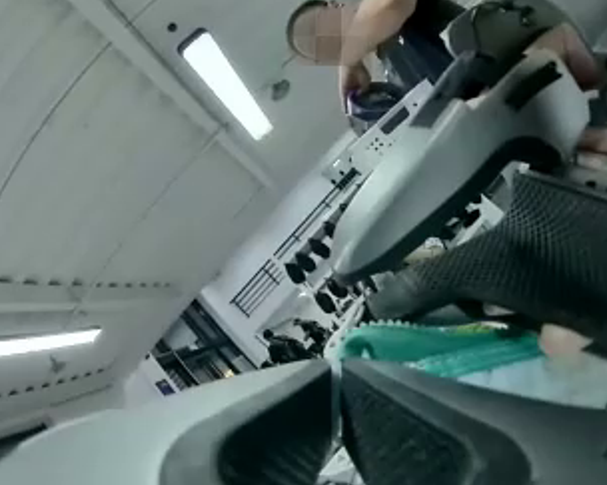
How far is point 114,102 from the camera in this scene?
1640 mm

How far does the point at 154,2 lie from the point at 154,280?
3051mm

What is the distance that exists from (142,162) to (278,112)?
4.806 ft

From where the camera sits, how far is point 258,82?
2.432 meters

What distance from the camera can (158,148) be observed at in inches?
86.61

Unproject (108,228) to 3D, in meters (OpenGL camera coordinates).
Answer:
(-1.678, 0.097, -2.382)

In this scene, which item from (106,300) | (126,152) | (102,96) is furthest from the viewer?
(106,300)

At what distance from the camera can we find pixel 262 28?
1997mm

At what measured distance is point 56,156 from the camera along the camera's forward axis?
1.584m

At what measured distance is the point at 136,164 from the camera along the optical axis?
2148 millimetres

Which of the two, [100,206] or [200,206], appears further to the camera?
[200,206]

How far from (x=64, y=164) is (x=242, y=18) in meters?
1.568

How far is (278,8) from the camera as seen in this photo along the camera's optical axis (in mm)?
1932

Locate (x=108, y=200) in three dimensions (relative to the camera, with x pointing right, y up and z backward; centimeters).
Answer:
(-155.0, 30.9, -217.9)

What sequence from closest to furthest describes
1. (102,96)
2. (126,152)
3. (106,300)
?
(102,96) → (126,152) → (106,300)

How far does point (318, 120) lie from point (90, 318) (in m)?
3.556

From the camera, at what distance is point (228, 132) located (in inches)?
98.63

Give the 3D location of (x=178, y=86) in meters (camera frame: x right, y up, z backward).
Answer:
(-0.806, 0.968, -1.698)

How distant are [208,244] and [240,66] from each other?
2.442m

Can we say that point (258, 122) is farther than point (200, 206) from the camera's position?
No

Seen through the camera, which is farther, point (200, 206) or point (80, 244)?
point (200, 206)

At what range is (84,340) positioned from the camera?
246.2 centimetres

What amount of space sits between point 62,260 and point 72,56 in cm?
166.8
